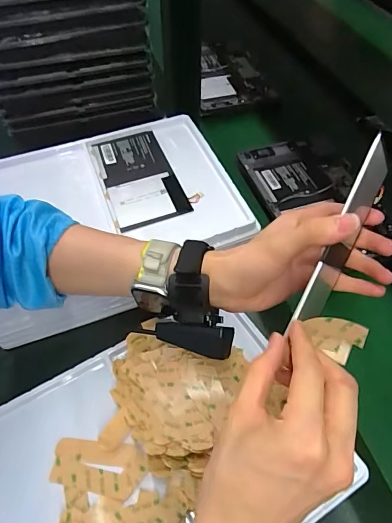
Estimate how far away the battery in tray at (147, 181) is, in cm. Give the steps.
Opposite edges: (127, 135), (157, 222)
True span: about 12.2 cm
Span in pixels = sqrt((157 - 127)^2 + (222 - 135)^2) = 92 px
Focal length: about 390 px
Distance from the camera = focal length * true span / span in pixels = 390 * 12.2 / 92 = 51.7 cm
